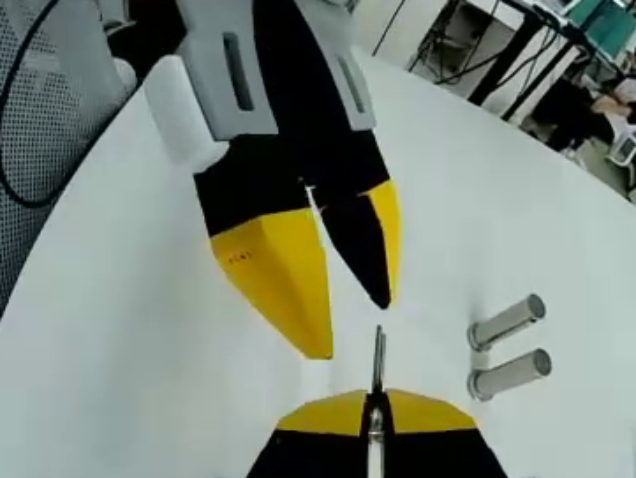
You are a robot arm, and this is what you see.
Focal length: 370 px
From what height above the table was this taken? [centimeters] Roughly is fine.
It's 22 cm up.

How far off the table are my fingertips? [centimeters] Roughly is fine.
I'd estimate 9 cm.

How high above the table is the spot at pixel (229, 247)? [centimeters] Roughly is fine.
It's 13 cm up.

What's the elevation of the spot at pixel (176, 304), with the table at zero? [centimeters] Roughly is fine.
Its height is 0 cm.

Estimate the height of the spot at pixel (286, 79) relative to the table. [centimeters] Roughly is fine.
Its height is 14 cm.

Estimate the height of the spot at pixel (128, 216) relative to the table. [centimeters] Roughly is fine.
Its height is 0 cm.

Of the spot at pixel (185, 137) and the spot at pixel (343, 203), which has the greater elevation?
It's the spot at pixel (185, 137).

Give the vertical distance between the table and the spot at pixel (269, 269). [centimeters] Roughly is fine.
Its height is 13 cm.

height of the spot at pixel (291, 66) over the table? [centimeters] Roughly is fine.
It's 14 cm up.

